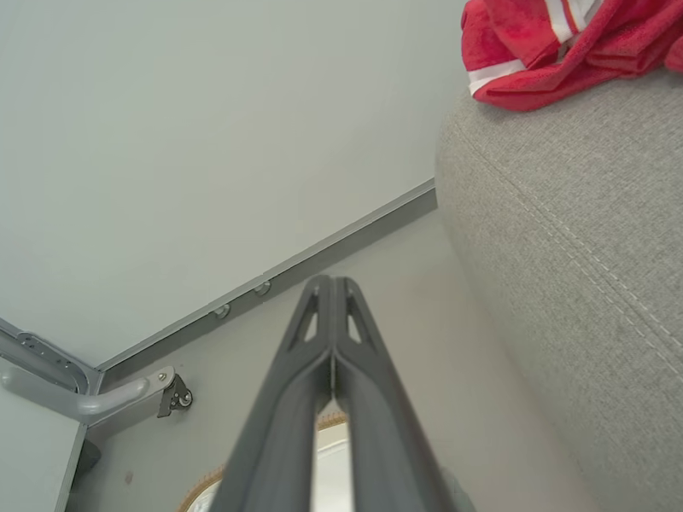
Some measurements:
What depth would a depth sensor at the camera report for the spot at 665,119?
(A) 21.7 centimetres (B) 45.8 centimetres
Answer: A
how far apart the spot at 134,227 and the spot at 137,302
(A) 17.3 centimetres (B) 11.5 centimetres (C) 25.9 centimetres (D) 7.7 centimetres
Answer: A
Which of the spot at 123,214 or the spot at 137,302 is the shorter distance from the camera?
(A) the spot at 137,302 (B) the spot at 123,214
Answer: B
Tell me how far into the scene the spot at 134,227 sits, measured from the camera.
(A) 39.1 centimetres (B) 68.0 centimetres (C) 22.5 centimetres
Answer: B
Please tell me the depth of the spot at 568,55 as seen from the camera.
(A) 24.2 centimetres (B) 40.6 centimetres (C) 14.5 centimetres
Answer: A
